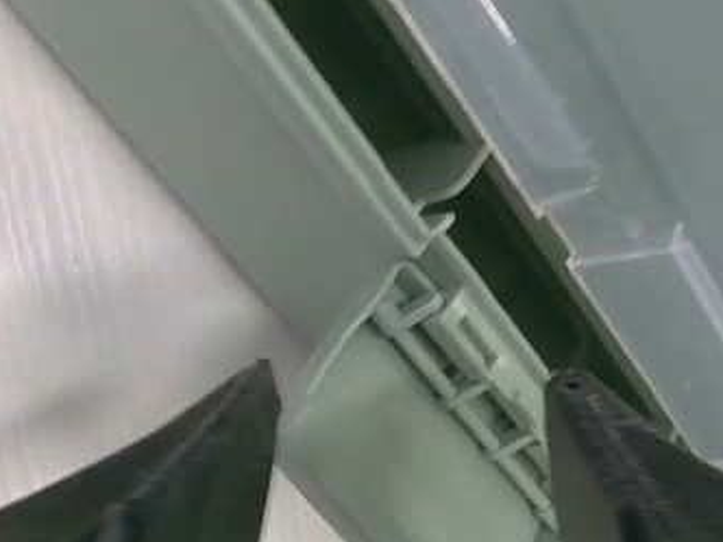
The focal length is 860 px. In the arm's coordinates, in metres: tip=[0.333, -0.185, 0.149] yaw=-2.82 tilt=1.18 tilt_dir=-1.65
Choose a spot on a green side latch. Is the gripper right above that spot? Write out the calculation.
Green side latch: pixel (427, 479)
Spot straight below the gripper: (307, 392)
Offset right in the picture ≈ 0.034 m
Offset up in the picture ≈ -0.020 m
Picture right, in the arm's axes = (cos(yaw), sin(yaw)) = (cos(-2.82), sin(-2.82)) = (-0.949, -0.316)
Picture up, in the arm's axes = (-sin(yaw), cos(yaw)) = (0.316, -0.949)
Move = offset right × picture right + offset up × picture up = 0.034 × (-0.949, -0.316) + (-0.020) × (0.316, -0.949) = (-0.039, 0.008) m
Goal = tip + move = (0.333, -0.185) + (-0.039, 0.008) = (0.294, -0.177) m
Length of the move = √((-0.039)² + 0.008²) = 0.040 m
Lined up (within 0.02 m)? 0.040 ≥ 0.02, so no
